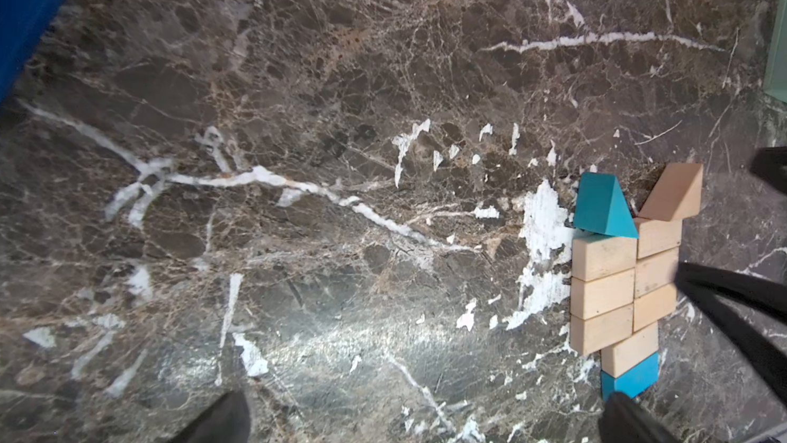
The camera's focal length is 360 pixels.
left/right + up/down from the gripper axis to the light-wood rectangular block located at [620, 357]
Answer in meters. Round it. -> right 0.17 metres, then down 0.16 metres
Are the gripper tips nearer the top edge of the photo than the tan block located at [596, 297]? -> no
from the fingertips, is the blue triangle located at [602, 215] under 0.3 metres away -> yes
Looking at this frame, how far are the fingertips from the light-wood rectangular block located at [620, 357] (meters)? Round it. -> around 0.28 metres
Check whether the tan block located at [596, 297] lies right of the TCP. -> yes
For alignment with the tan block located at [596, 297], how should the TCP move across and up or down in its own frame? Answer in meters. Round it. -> right 0.14 metres, then down 0.10 metres
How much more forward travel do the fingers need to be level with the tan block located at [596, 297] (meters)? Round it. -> around 0.16 metres
